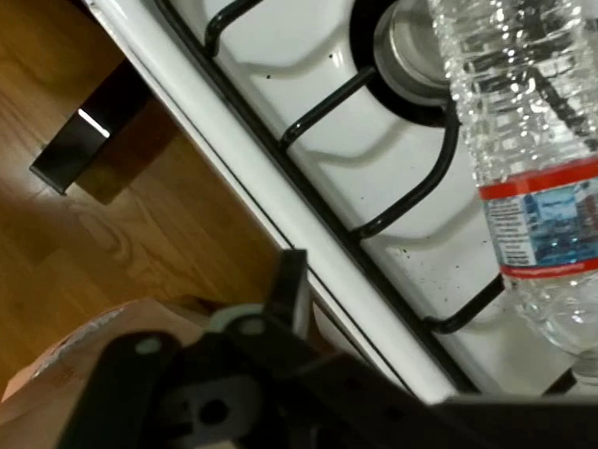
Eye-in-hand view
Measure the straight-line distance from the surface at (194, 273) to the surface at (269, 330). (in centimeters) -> It comes to 109 centimeters.
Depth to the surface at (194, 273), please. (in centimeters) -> I'd say 119 centimeters.
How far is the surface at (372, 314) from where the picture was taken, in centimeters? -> It's 29 centimeters away.
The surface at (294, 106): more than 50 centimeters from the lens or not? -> no
